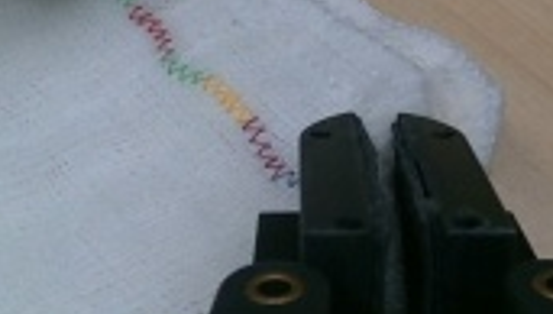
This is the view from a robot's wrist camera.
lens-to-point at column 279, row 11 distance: 0.132 m
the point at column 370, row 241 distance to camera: 0.074 m
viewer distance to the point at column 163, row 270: 0.110 m
